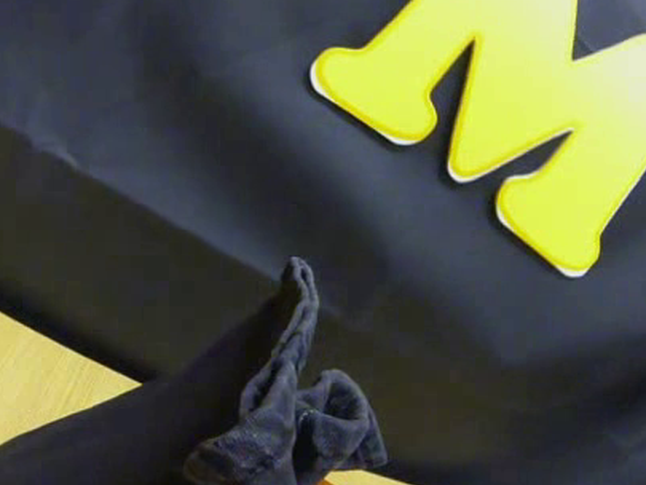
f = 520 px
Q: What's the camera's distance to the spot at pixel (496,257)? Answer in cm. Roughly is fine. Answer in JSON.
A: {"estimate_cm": 48}
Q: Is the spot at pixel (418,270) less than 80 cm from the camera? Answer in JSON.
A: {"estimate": true}
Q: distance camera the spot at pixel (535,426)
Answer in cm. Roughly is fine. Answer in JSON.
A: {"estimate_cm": 59}
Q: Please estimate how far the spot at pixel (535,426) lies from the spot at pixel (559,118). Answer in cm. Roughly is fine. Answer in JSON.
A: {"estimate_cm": 44}
